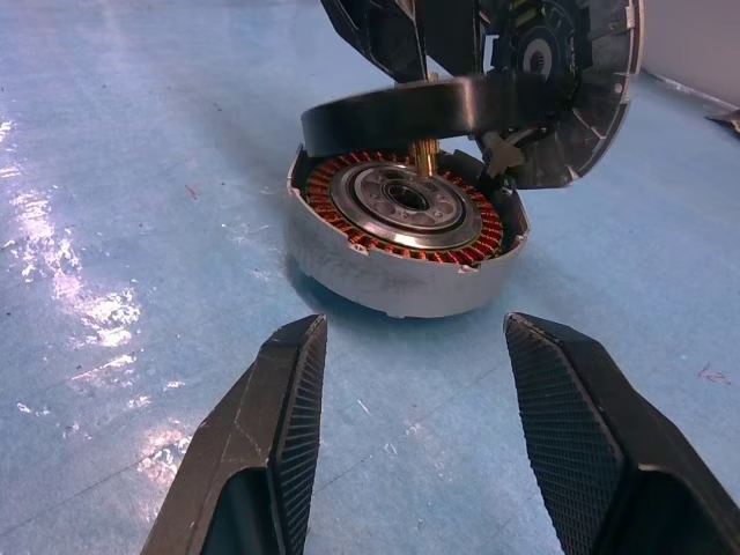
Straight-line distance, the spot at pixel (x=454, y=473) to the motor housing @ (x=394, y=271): 6.4 cm.
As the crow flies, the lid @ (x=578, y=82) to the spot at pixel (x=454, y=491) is 13.3 cm.
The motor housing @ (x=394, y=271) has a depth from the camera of 15.0 cm.
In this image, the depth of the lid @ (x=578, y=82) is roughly 14.6 cm.
